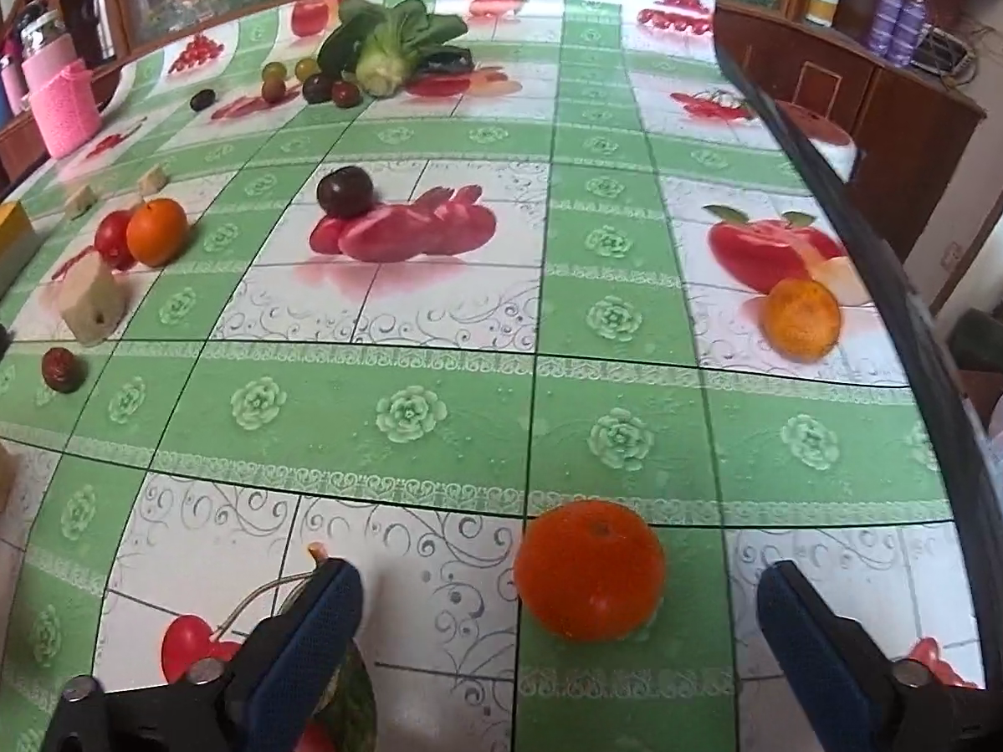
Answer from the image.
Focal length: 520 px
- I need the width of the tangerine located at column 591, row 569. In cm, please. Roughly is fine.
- 4 centimetres
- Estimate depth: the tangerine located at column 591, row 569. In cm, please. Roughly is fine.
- 11 centimetres
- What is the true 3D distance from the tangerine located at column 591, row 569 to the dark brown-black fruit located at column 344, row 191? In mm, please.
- 198 millimetres
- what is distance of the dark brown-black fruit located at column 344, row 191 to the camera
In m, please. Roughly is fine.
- 0.21 metres
